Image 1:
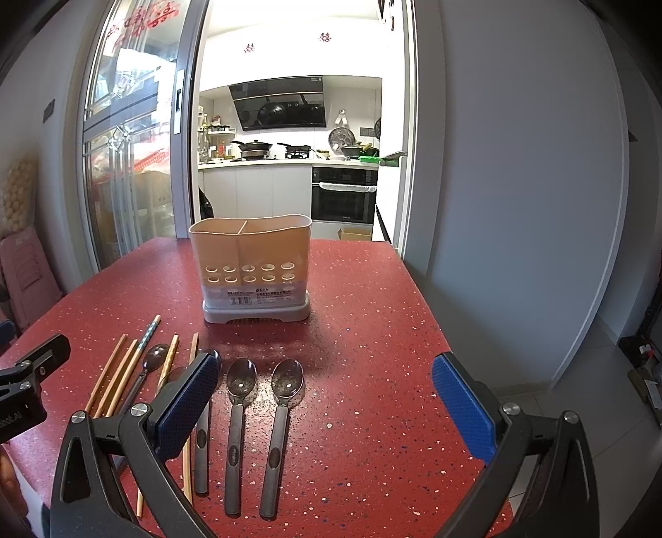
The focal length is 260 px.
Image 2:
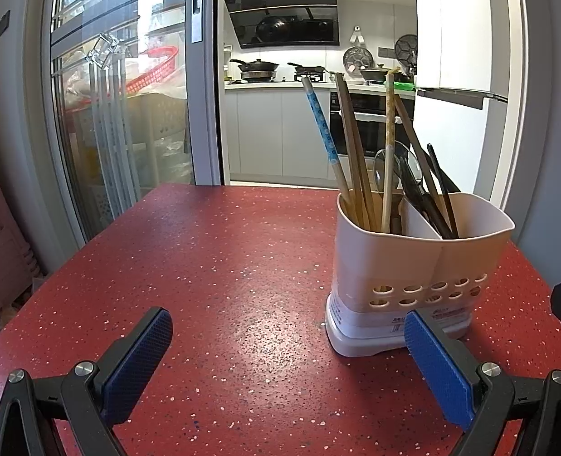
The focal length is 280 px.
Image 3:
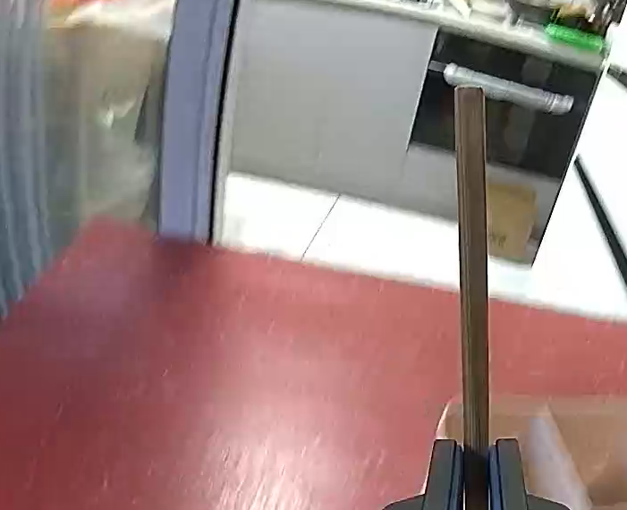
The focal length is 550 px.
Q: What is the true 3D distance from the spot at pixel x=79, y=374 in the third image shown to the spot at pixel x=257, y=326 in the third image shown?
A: ~0.181 m.
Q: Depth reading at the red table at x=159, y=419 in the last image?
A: ~0.422 m.
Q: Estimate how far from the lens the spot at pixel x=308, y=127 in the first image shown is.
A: ~2.201 m.
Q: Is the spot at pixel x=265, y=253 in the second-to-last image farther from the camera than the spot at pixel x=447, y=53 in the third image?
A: No.
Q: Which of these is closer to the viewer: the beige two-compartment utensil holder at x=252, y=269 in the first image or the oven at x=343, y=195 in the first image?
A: The beige two-compartment utensil holder.
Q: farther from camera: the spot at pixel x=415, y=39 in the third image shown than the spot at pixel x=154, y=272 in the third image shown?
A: Yes.
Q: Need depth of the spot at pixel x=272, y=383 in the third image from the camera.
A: ~0.471 m.
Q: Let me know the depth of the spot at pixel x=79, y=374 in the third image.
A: ~0.452 m.
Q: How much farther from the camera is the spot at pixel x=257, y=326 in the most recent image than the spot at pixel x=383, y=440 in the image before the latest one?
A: 0.381 m.
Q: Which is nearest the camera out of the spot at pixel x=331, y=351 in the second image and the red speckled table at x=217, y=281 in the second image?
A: The spot at pixel x=331, y=351 in the second image.
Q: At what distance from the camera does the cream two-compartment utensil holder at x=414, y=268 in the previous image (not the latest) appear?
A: ~0.181 m.
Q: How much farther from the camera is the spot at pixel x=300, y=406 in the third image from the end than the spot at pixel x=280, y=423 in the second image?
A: 0.044 m.
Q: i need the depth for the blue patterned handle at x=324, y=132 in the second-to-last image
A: ~0.220 m.
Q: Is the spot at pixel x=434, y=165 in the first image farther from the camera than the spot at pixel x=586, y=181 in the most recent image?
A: No.
